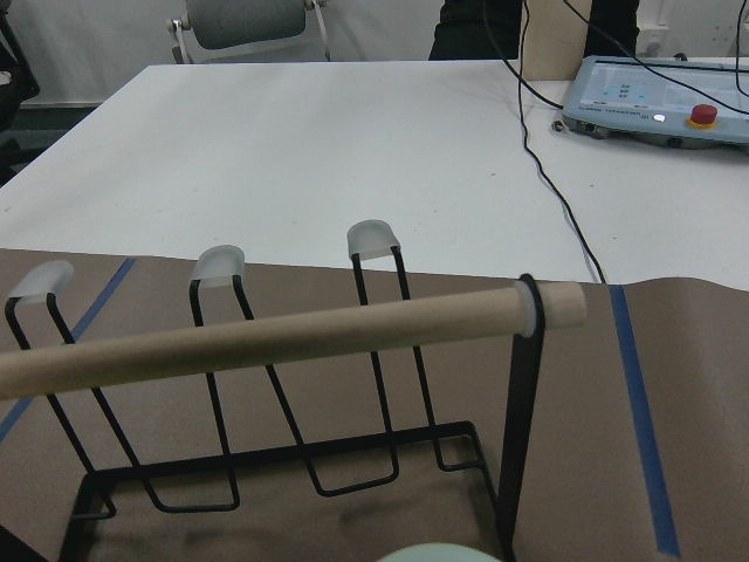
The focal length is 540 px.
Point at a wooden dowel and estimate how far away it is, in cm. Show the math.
Position in the image: (294, 340)
Opposite edges: (259, 320), (265, 365)
Apparent size = √((265 − 259)² + (365 − 320)²) = 45 px
Physical size ≈ 1.3 cm
Distance from the camera = focal length × physical size ÷ apparent size = 540 × 1.3 ÷ 45 = 15.6 cm
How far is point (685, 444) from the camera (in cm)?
31.1
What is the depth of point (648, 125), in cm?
71.3
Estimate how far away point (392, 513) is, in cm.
29.1
